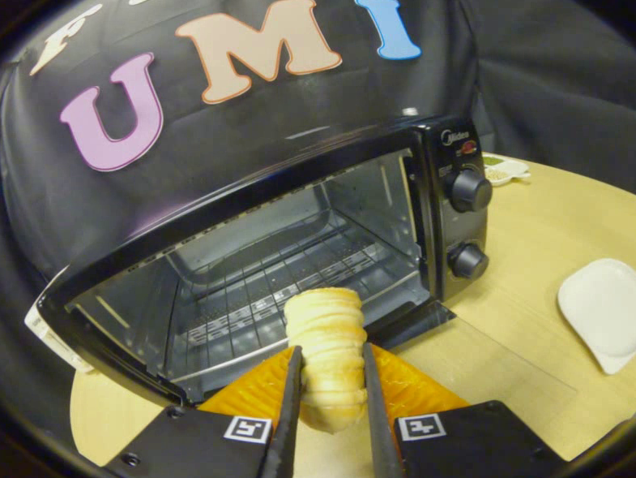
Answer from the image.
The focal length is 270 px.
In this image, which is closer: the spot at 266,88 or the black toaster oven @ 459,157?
black toaster oven @ 459,157
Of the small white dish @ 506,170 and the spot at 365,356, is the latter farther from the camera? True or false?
False.
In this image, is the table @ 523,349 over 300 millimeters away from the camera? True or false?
False.
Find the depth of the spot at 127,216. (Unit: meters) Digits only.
0.534
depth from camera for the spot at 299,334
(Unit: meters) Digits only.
0.140
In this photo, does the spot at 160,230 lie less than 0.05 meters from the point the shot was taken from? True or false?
False.
